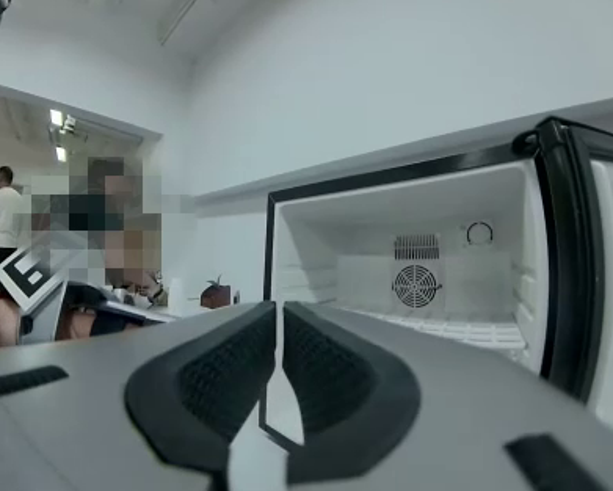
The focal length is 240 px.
Q1. Need the closer of pixel (323, 250) and pixel (284, 132) to the camera. Answer in a sentence.
A1. That's pixel (323, 250).

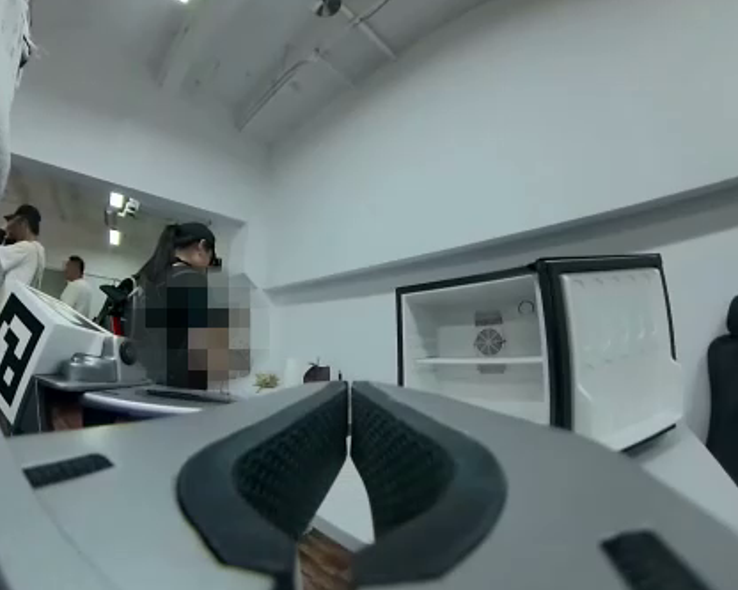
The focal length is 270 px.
Q2. Need the closer of pixel (400, 112) and pixel (460, 162) to the camera. Answer in a sentence.
A2. That's pixel (460, 162).

